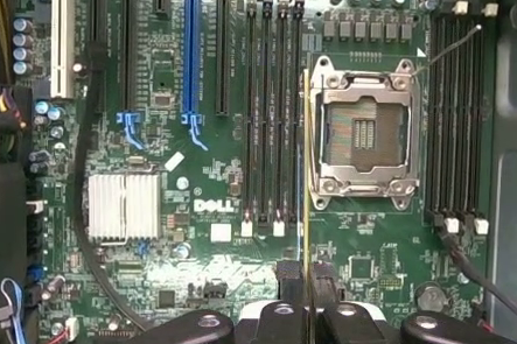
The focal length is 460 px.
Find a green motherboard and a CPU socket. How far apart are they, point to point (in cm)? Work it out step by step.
Green motherboard: pixel (225, 176), depth ≈ 30.9 cm
CPU socket: pixel (365, 118), depth ≈ 31.1 cm
Gap in the image plane ≈ 10.2 cm
Depth gap = 31.1 − 30.9 = 0.2 cm
Total distance = √(gap in the image plane² + depth gap²) = √(10.2² + 0.2²) = 10.2 cm
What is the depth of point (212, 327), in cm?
9.9
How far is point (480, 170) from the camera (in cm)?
31.8
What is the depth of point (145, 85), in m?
0.304
